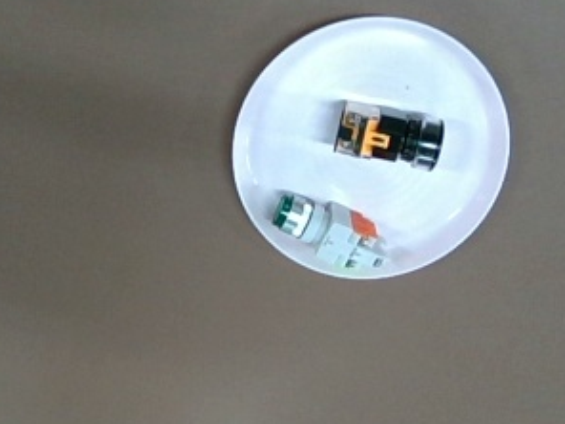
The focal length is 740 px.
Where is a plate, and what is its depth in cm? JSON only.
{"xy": [397, 63], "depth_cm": 48.9}
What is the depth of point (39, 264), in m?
0.55
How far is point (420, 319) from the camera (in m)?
0.56
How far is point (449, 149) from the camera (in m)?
0.51
